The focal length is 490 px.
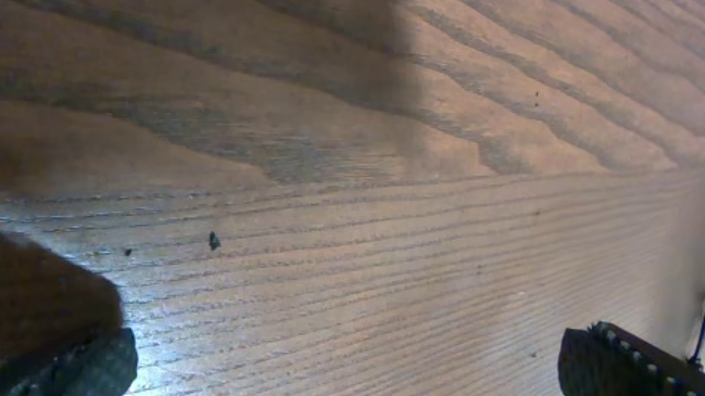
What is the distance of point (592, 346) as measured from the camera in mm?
90

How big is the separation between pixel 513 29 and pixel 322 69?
0.256 feet

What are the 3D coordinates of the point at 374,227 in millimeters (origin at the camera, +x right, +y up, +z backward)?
(6, -8, -140)

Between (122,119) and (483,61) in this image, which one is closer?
(122,119)

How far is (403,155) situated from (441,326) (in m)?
0.07

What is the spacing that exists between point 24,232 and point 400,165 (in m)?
0.09

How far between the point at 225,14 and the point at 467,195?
0.10 metres

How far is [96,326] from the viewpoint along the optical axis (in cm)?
9.6

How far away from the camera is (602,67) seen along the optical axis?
0.20m

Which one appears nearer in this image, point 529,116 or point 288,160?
point 288,160

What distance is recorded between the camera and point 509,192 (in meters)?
0.18

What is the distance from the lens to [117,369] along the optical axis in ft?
0.31

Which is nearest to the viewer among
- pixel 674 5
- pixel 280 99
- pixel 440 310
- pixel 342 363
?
pixel 280 99

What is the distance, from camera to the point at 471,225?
6.73 inches

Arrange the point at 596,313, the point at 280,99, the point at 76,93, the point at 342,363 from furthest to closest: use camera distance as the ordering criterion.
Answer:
the point at 596,313, the point at 342,363, the point at 280,99, the point at 76,93

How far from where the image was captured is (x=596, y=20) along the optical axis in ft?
0.62

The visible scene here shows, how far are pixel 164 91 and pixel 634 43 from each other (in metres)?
0.21

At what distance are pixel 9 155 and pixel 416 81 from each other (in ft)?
0.32

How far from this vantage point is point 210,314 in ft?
0.37

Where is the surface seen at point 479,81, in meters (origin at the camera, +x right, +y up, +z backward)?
(0.040, 0.037, -0.152)

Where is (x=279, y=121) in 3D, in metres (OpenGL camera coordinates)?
(-0.017, 0.018, -0.110)

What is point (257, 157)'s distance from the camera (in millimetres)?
109

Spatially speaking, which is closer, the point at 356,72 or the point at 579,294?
the point at 356,72
